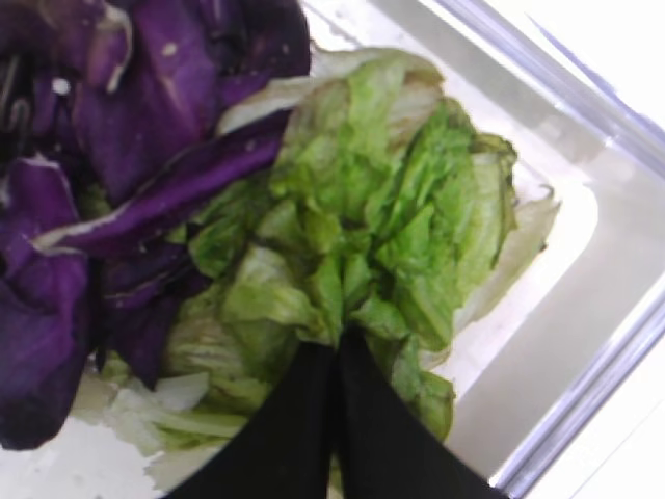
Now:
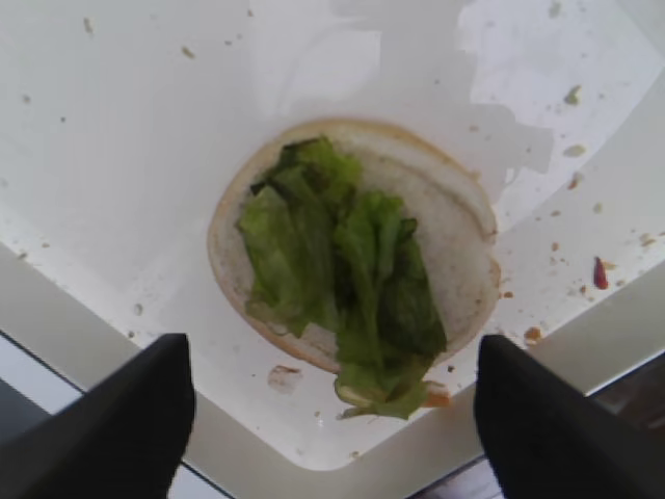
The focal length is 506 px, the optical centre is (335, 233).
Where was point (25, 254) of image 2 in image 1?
out of view
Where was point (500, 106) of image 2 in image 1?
out of view
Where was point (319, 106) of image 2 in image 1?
out of view
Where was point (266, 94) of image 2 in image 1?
out of view
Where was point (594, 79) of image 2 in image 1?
out of view
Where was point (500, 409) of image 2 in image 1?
on the gripper
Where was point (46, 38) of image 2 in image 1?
out of view
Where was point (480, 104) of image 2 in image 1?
out of view
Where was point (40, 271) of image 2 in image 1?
out of view
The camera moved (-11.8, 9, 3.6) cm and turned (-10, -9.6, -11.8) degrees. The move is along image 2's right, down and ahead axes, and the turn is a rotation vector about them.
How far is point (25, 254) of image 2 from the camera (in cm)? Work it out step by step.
In image 1: out of view, so can't triangulate
Depth by eye ≈ 19.3 cm
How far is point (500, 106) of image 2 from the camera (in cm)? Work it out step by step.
In image 1: out of view, so can't triangulate
Depth by eye ≈ 14.7 cm
